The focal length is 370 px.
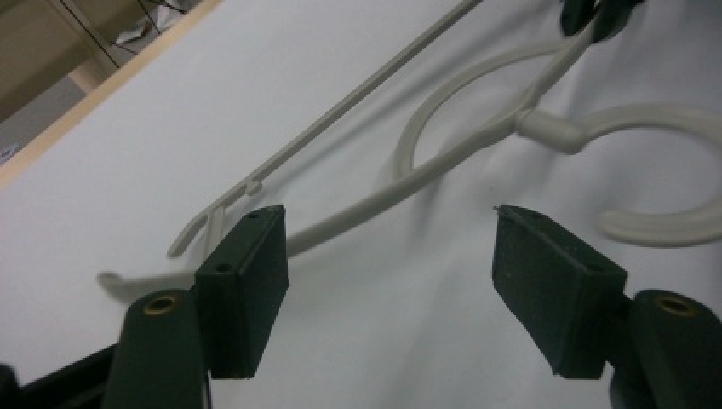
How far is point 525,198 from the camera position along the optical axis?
0.194 meters

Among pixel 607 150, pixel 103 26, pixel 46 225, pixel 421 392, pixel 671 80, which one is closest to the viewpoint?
pixel 421 392

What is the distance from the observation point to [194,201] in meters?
0.250

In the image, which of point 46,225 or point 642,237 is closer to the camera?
point 642,237

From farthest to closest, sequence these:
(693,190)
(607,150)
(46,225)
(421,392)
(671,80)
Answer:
(46,225) → (671,80) → (607,150) → (693,190) → (421,392)

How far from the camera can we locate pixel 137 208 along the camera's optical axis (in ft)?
0.851

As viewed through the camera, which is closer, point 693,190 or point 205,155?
point 693,190

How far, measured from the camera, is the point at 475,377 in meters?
0.149

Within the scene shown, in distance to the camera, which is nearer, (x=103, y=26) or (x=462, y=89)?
(x=462, y=89)

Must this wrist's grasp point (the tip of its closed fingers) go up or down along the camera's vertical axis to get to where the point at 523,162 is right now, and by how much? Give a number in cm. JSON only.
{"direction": "up", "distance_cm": 3.1}

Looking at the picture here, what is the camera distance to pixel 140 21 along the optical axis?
4.785 ft

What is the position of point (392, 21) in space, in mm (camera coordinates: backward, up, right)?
(-335, 167, 28)

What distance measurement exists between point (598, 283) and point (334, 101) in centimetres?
24.2

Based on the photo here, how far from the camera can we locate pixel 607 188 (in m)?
0.186

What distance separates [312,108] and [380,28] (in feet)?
0.368

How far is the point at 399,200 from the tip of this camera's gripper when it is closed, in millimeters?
92

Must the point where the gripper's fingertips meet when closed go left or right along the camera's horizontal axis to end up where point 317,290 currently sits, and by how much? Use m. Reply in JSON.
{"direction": "left", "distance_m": 0.032}

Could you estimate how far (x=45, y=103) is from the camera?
1.822 m

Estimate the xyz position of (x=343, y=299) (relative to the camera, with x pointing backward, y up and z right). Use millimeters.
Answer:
(-183, -47, -9)

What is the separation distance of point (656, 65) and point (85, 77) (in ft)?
6.743

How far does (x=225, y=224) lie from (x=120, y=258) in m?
0.073

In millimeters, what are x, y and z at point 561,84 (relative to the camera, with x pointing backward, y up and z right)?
(-239, 78, 130)

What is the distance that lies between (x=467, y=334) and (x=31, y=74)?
5.558 ft

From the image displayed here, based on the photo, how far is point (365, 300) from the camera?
0.588ft

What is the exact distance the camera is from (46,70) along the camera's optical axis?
1.292m

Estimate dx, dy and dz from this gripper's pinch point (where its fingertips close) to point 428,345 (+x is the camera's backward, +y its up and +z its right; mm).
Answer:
(-47, -54, 20)

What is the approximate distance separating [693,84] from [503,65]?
0.352 feet
